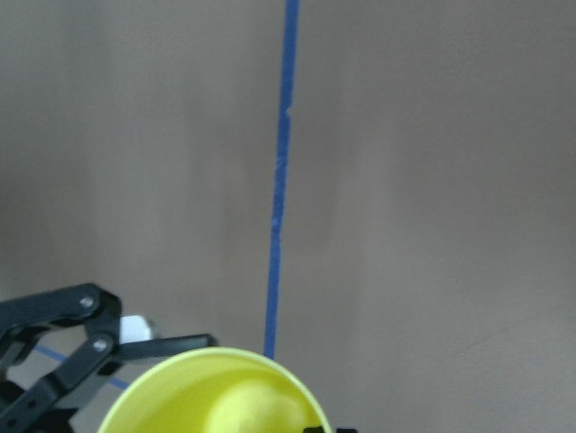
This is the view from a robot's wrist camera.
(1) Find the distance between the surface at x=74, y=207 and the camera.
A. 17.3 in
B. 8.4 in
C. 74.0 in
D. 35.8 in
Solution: A
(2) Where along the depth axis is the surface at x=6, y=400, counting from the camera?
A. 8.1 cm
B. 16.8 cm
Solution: B
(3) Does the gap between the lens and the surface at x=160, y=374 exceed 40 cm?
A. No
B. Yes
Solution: A
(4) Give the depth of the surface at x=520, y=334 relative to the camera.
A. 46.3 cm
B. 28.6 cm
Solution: B
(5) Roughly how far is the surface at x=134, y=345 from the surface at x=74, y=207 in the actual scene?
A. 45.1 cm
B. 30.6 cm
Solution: B
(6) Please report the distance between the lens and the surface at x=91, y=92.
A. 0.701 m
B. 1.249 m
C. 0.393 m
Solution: C
